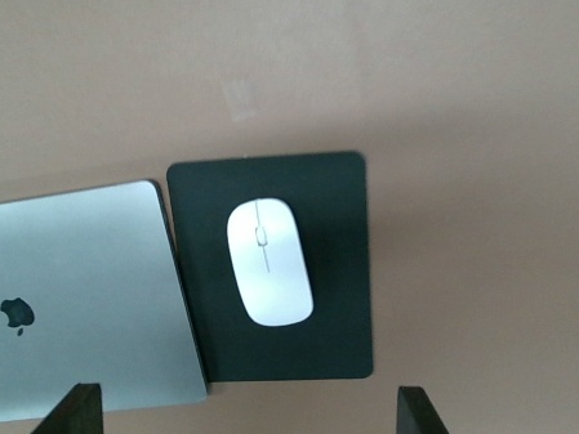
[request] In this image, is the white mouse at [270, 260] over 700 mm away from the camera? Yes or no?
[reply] No
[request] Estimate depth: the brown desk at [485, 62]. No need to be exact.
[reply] ~37 cm
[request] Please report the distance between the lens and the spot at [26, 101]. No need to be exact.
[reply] ~40 cm
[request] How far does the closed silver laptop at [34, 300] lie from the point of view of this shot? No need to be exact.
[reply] ~44 cm
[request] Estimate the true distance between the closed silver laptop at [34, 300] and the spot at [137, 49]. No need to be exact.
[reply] ~24 cm
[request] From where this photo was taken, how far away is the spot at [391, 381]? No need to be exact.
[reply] ~45 cm
